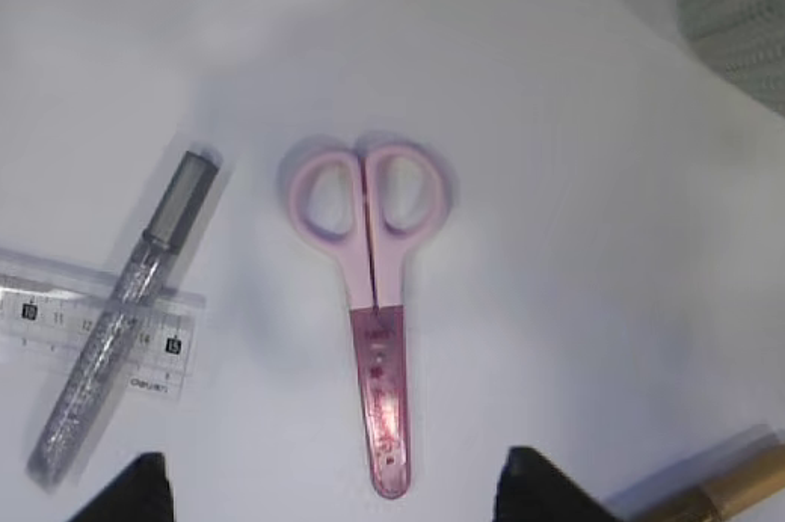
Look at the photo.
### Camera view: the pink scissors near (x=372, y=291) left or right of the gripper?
Right

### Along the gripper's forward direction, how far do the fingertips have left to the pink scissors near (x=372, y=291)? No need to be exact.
Approximately 13 cm

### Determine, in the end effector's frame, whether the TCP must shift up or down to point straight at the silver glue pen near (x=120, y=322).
Down

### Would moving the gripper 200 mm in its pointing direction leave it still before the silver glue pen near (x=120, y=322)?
No

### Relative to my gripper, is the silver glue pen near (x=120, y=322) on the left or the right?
Left

